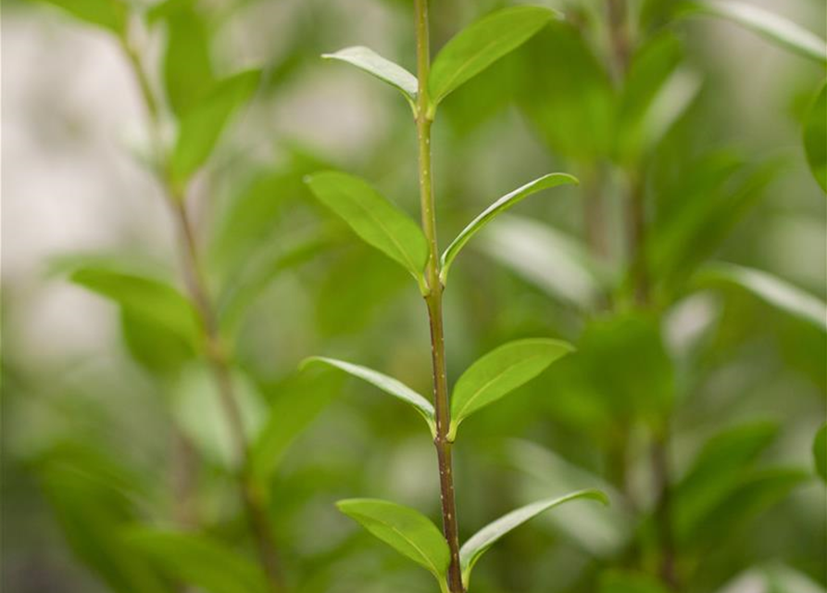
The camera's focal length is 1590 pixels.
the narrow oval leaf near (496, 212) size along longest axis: 4.1 centimetres.
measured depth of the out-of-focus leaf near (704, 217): 60.3 centimetres.
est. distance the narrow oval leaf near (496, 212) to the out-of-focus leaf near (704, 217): 18.9 centimetres.
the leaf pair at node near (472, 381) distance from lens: 45.9 centimetres.
